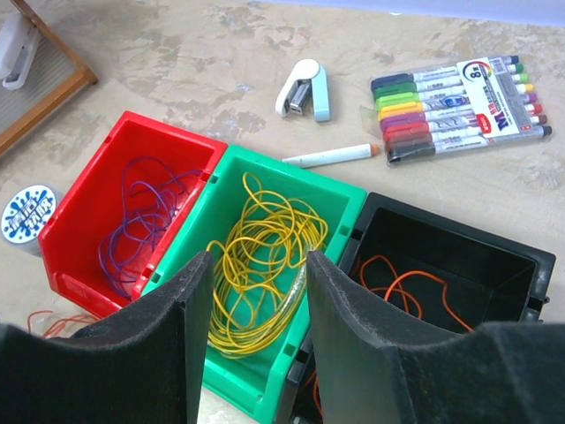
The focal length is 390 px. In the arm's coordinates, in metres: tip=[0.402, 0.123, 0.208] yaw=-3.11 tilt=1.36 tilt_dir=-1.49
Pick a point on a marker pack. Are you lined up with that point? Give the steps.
Marker pack: pixel (460, 106)
Spot straight below the gripper: (316, 336)
Gap right in the picture ≈ 0.151 m
Gap up in the picture ≈ 0.201 m
Picture right, in the arm's axes = (cos(yaw), sin(yaw)) = (cos(-3.11), sin(-3.11)) = (-1.000, -0.032)
Picture up, in the arm's axes = (-sin(yaw), cos(yaw)) = (0.032, -1.000)
Move = gap right × picture right + gap up × picture up = 0.151 × (-1.000, -0.032) + 0.201 × (0.032, -1.000) = (-0.145, -0.206) m
Goal = tip + move = (0.402, 0.123) + (-0.145, -0.206) = (0.257, -0.083) m
Length of the move = √((-0.145)² + (-0.206)²) = 0.252 m
Lined up (within 0.02 m)? 0.252 ≥ 0.02, so no
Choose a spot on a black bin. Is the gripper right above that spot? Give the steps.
Black bin: pixel (496, 271)
Spot straight below the gripper: (316, 336)
Gap right in the picture ≈ 0.135 m
Gap up in the picture ≈ 0.033 m
Picture right, in the arm's axes = (cos(yaw), sin(yaw)) = (cos(-3.11), sin(-3.11)) = (-1.000, -0.032)
Picture up, in the arm's axes = (-sin(yaw), cos(yaw)) = (0.032, -1.000)
Move = gap right × picture right + gap up × picture up = 0.135 × (-1.000, -0.032) + 0.033 × (0.032, -1.000) = (-0.134, -0.037) m
Goal = tip + move = (0.402, 0.123) + (-0.134, -0.037) = (0.268, 0.086) m
Length of the move = √((-0.134)² + (-0.037)²) = 0.139 m
Lined up (within 0.02 m)? 0.139 ≥ 0.02, so no
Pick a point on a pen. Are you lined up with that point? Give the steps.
Pen: pixel (366, 150)
Spot straight below the gripper: (316, 336)
Gap right in the picture ≈ 0.060 m
Gap up in the picture ≈ 0.167 m
Picture right, in the arm's axes = (cos(yaw), sin(yaw)) = (cos(-3.11), sin(-3.11)) = (-1.000, -0.032)
Picture up, in the arm's axes = (-sin(yaw), cos(yaw)) = (0.032, -1.000)
Move = gap right × picture right + gap up × picture up = 0.060 × (-1.000, -0.032) + 0.167 × (0.032, -1.000) = (-0.055, -0.169) m
Goal = tip + move = (0.402, 0.123) + (-0.055, -0.169) = (0.347, -0.046) m
Length of the move = √((-0.055)² + (-0.169)²) = 0.178 m
Lined up (within 0.02 m)? 0.178 ≥ 0.02, so no
